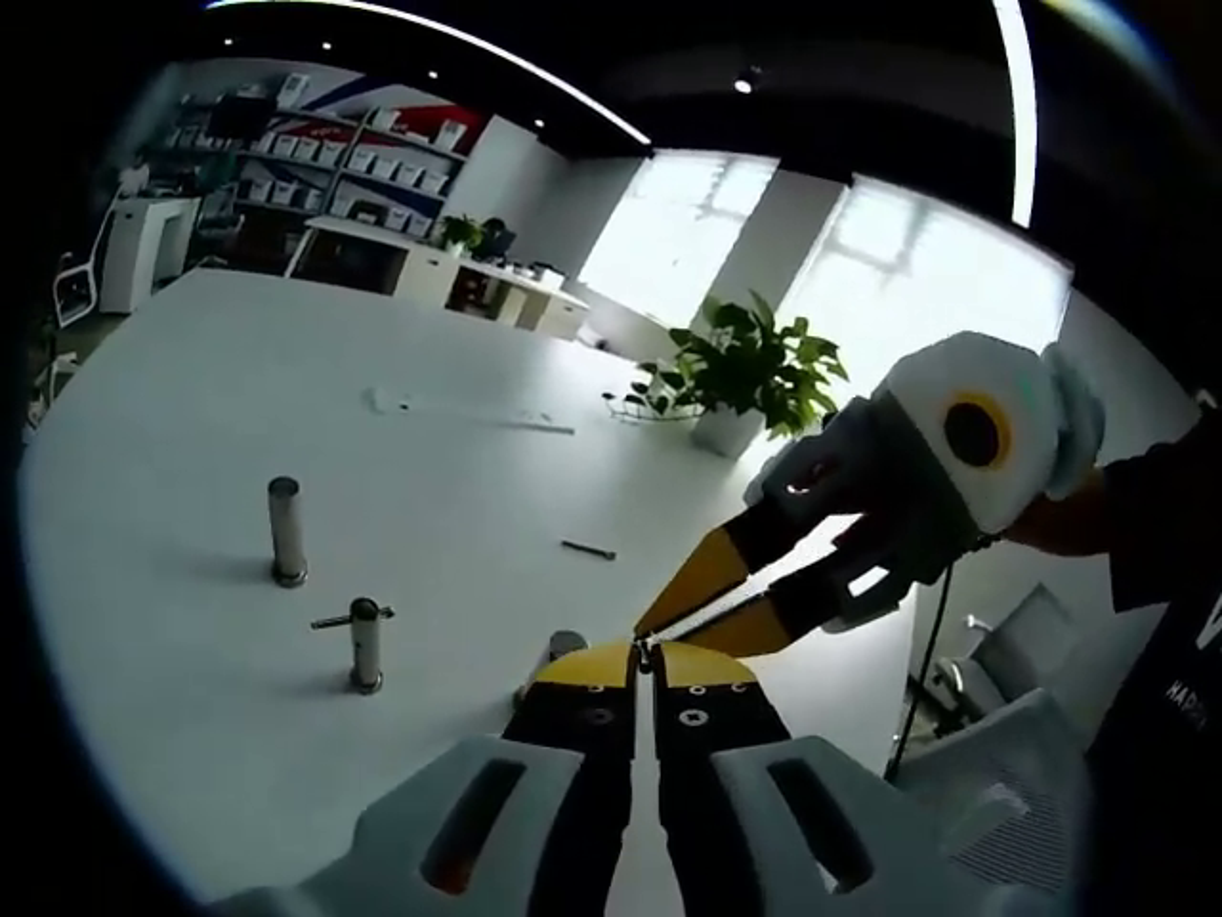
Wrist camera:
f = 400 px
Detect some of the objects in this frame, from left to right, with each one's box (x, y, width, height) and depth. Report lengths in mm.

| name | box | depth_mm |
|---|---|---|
| metal cylinder | [349, 598, 35, 95] | 146 |
| white storage box | [372, 157, 27, 23] | 2936 |
| white cabinet | [393, 246, 67, 63] | 2252 |
| green potted plant | [441, 216, 42, 42] | 2569 |
| metal cylinder | [514, 630, 74, 75] | 178 |
| green potted plant | [624, 290, 224, 168] | 804 |

